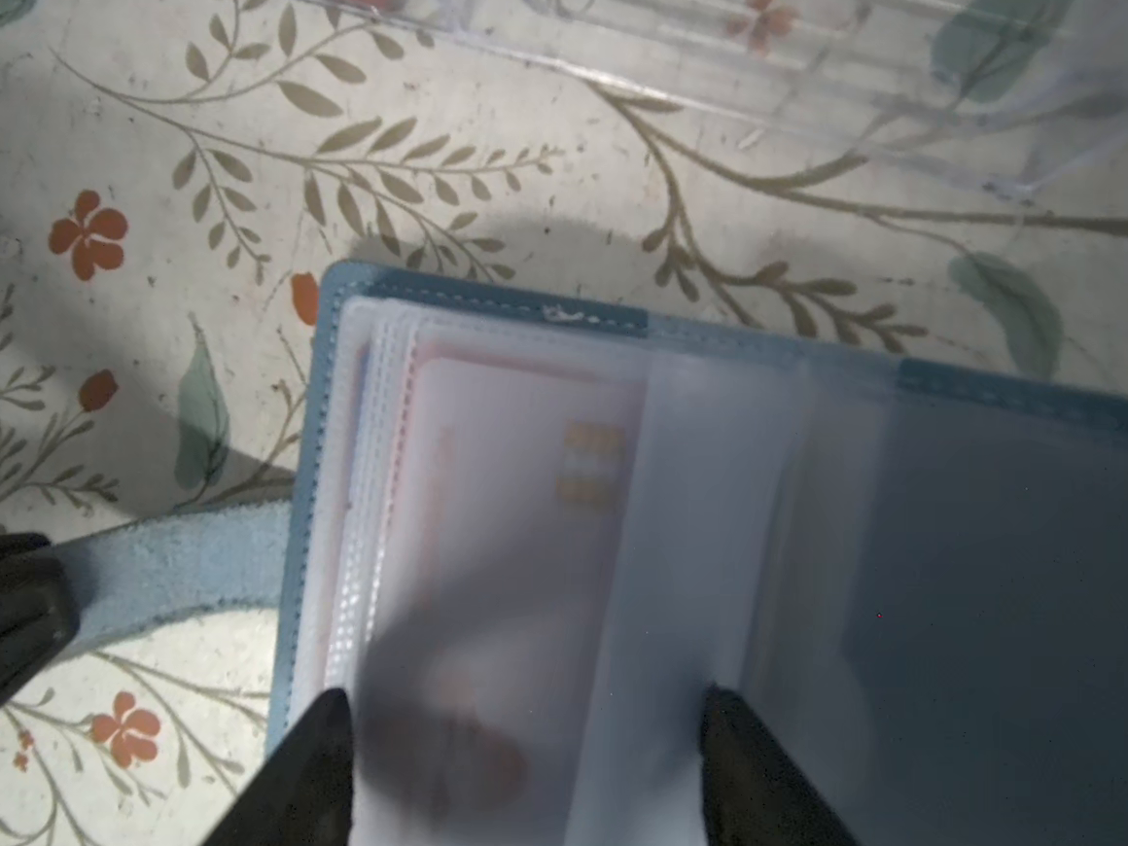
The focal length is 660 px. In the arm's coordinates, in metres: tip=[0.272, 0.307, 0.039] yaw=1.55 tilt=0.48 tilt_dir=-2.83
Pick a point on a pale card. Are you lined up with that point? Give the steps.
Pale card: pixel (518, 493)
Where the gripper would land: (522, 728)
Error right in the image ≈ 0.000 m
Error up in the image ≈ 0.033 m
Image right, in the arm's axes = (cos(yaw), sin(yaw)) = (cos(1.55), sin(1.55)) = (0.021, 1.000)
Image up, in the arm's axes = (-sin(yaw), cos(yaw)) = (-1.000, 0.021)
Move = error right × image right + error up × image up = 0.000 × (0.021, 1.000) + 0.033 × (-1.000, 0.021) = (-0.033, 0.001) m
Goal = tip + move = (0.272, 0.307) + (-0.033, 0.001) = (0.239, 0.308) m
Length of the move = √((-0.033)² + 0.001²) = 0.033 m
Lined up (within 0.02 m)? 0.033 ≥ 0.02, so no
